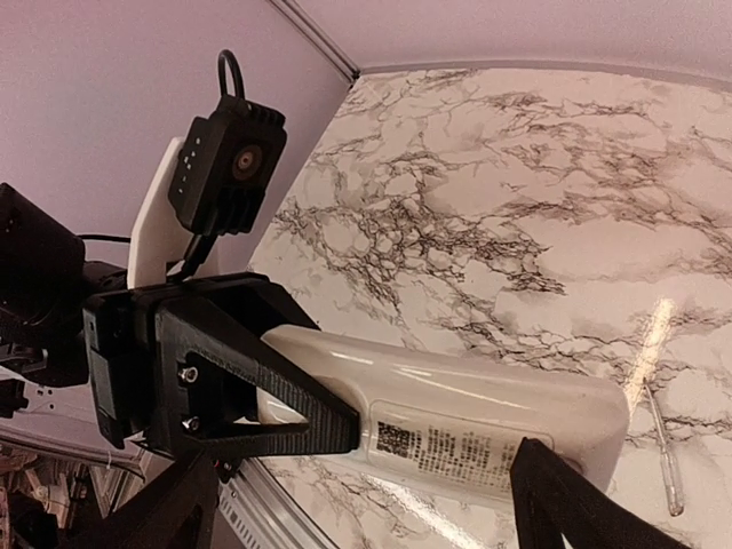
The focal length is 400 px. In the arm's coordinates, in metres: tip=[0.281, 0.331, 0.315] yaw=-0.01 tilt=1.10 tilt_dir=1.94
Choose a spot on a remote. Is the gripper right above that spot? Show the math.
Remote: pixel (458, 412)
Spot straight below the gripper: (409, 468)
Offset right in the picture ≈ 0.019 m
Offset up in the picture ≈ 0.015 m
Picture right, in the arm's axes = (cos(yaw), sin(yaw)) = (cos(-0.01), sin(-0.01)) = (1.000, -0.010)
Picture up, in the arm's axes = (-sin(yaw), cos(yaw)) = (0.010, 1.000)
Move = offset right × picture right + offset up × picture up = 0.019 × (1.000, -0.010) + 0.015 × (0.010, 1.000) = (0.019, 0.015) m
New position = tip + move = (0.281, 0.331) + (0.019, 0.015) = (0.300, 0.346) m
Length of the move = √(0.019² + 0.015²) = 0.024 m
Lined up (within 0.02 m)? 0.024 ≥ 0.02, so no
